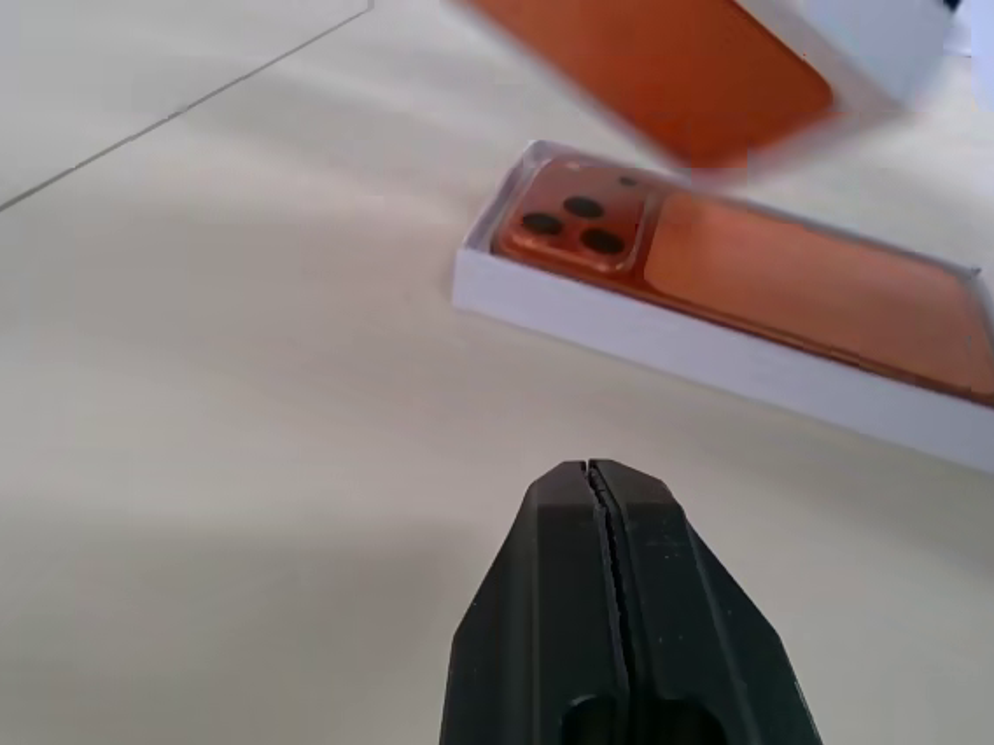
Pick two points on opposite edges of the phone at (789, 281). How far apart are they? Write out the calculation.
True size ≈ 15.1 cm
Edges: (514, 196), (992, 344)
Apparent size = √((992 − 514)² + (344 − 196)²) = 500 px
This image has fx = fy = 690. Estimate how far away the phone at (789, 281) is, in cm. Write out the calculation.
Distance from the camera = focal length × true size ÷ apparent size = 690 × 15.1 ÷ 500 = 20.8 cm
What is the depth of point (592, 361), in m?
0.197
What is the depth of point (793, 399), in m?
0.192
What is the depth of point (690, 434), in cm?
18.3
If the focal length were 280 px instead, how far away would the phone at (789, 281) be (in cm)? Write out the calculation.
Distance from the camera = focal length × true size ÷ apparent size = 280 × 15.1 ÷ 500 = 8.5 cm
